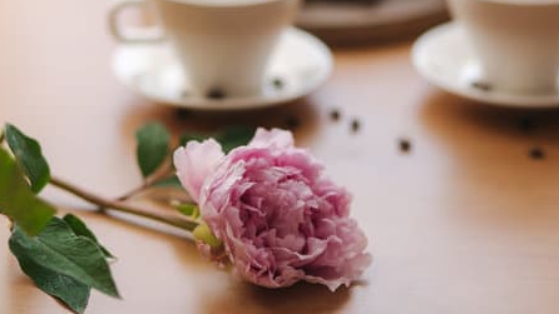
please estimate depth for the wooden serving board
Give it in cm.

About 119.0 centimeters

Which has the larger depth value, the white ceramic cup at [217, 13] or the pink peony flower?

The white ceramic cup

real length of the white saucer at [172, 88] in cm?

About 14.3 centimeters

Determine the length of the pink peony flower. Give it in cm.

About 11.1 centimeters

